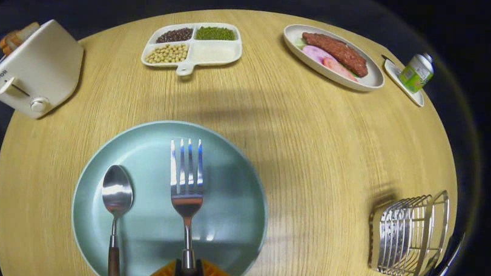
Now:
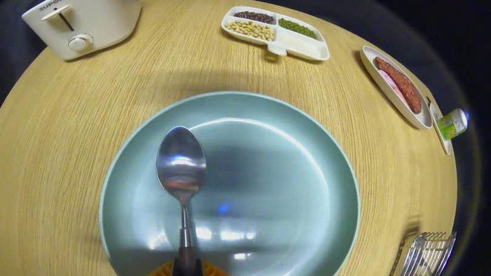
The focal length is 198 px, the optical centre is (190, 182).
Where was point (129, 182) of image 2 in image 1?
[92, 208]
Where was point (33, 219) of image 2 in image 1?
[41, 247]
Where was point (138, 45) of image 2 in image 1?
[84, 96]
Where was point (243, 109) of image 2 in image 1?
[155, 136]
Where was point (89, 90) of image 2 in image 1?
[57, 144]
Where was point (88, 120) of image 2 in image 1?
[61, 168]
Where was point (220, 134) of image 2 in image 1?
[144, 160]
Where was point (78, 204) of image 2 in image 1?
[67, 230]
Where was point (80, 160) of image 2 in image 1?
[62, 198]
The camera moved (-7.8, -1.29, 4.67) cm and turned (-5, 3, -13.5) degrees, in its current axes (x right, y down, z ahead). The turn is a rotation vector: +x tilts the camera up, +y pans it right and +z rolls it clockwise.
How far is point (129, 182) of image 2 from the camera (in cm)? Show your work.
Same point in image 1: (92, 208)
Lens distortion: too large to triangulate
Estimated depth ≈ 16.1 cm
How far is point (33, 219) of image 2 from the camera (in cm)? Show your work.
Same point in image 1: (41, 247)
Lens distortion: too large to triangulate
Estimated depth ≈ 17.9 cm
